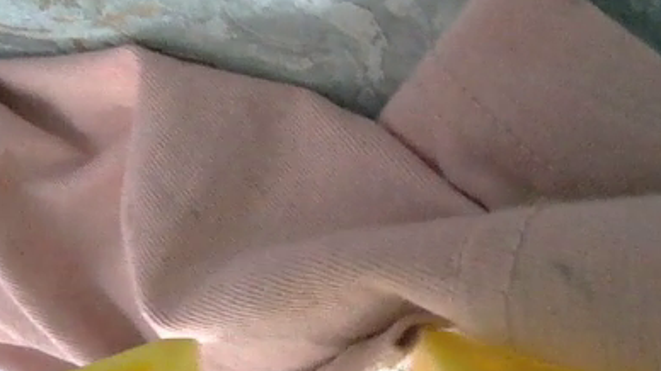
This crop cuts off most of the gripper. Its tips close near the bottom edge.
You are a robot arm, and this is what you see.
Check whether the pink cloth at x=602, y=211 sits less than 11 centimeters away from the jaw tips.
yes
